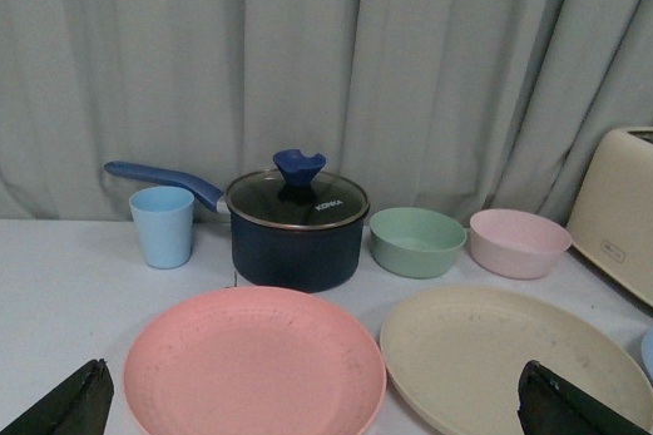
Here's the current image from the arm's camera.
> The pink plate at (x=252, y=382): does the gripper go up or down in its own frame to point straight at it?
down
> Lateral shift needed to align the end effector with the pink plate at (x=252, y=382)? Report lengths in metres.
left 0.014
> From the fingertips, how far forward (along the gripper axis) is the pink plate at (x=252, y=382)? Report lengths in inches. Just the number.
10.2
